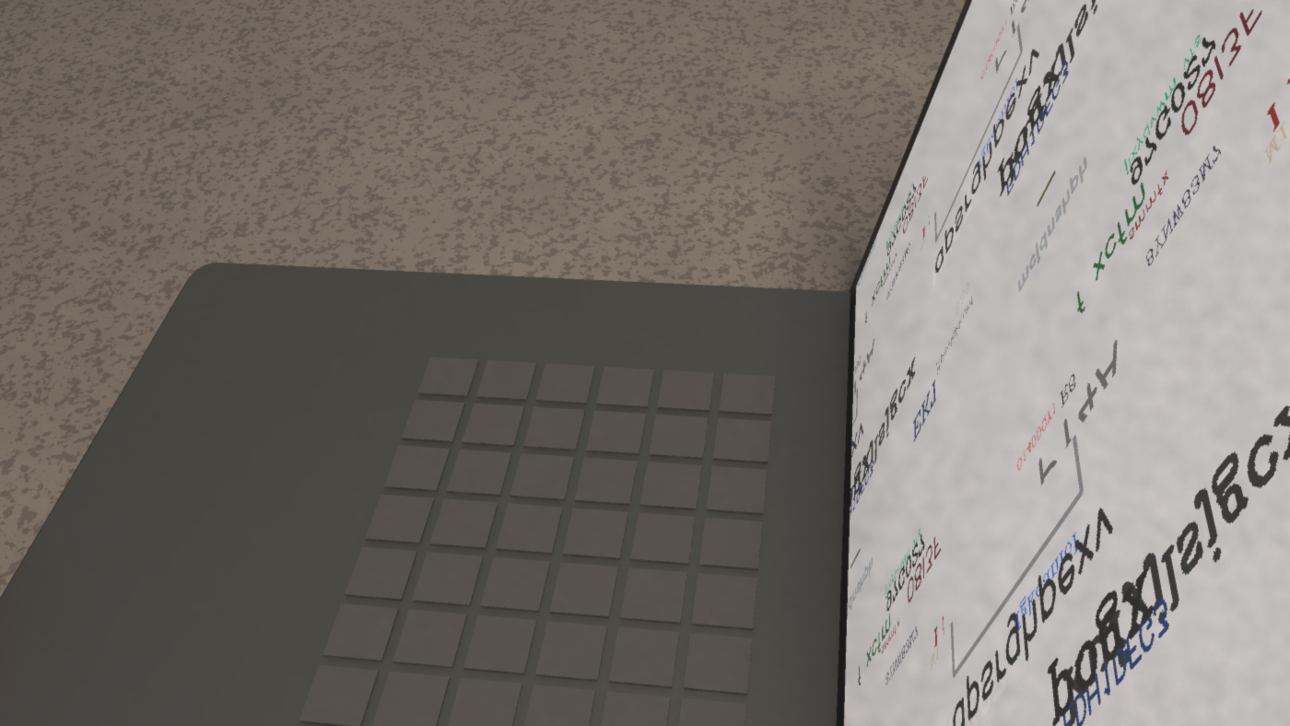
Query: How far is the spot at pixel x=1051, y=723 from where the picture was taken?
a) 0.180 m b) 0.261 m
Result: a)
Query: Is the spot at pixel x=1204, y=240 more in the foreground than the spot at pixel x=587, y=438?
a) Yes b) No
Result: a)
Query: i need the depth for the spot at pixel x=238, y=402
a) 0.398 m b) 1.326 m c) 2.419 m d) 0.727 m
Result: a)
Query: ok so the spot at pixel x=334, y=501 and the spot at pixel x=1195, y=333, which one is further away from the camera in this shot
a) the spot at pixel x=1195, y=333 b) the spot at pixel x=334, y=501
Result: b)
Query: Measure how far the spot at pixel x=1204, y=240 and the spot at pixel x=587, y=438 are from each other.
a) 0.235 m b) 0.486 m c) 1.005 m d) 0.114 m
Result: a)
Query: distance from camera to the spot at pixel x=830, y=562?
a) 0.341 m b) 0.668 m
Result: a)
